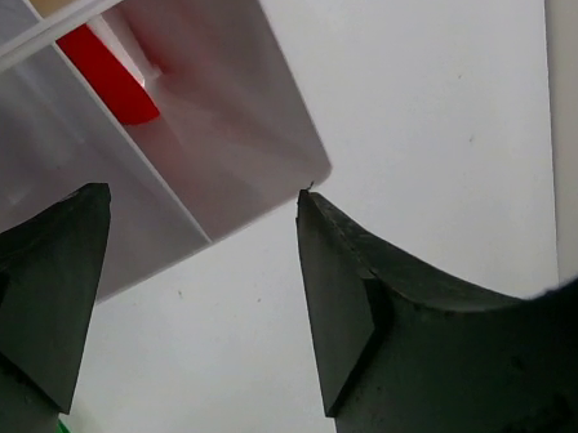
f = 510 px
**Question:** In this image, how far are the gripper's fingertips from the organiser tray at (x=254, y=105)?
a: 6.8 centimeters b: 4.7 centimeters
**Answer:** b

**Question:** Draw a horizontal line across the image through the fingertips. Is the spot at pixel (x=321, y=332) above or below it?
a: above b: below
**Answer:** b

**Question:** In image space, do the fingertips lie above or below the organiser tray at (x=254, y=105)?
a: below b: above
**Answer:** a

